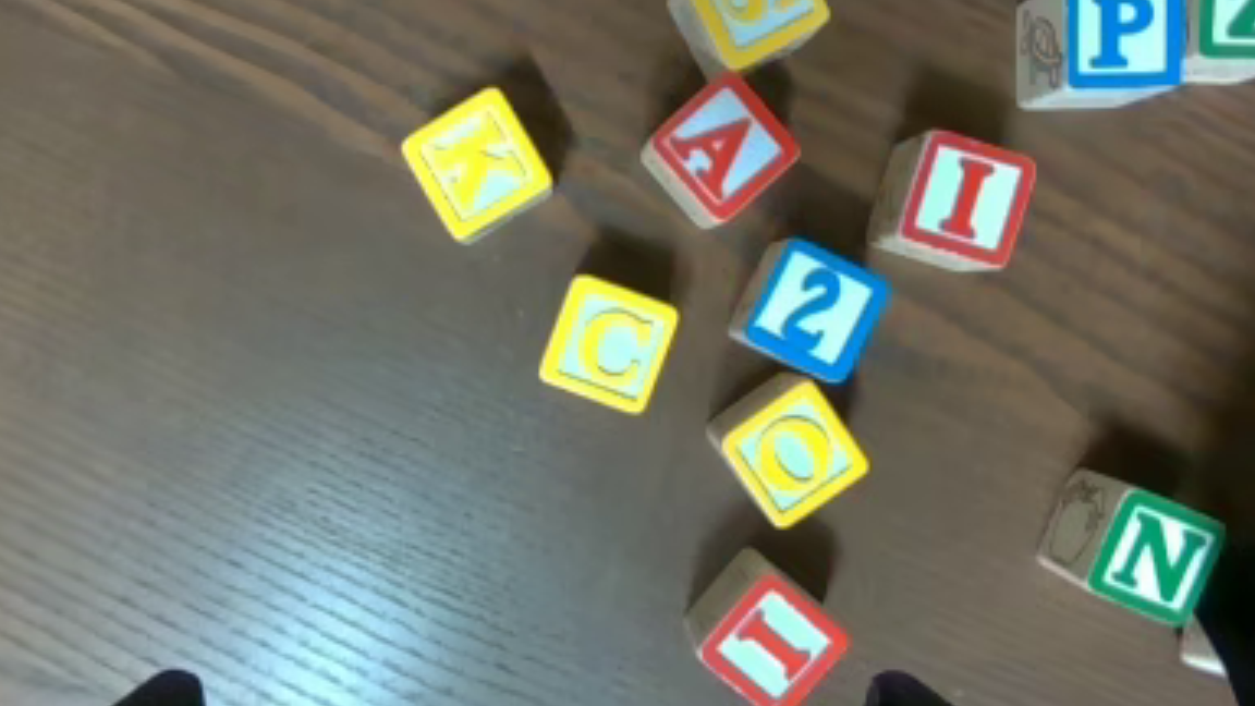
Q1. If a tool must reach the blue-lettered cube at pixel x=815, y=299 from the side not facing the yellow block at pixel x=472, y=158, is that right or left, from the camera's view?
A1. right

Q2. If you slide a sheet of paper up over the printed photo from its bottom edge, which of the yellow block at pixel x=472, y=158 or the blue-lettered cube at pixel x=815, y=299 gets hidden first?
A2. the blue-lettered cube

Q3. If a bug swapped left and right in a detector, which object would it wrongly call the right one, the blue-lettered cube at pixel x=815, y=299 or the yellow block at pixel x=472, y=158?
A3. the yellow block

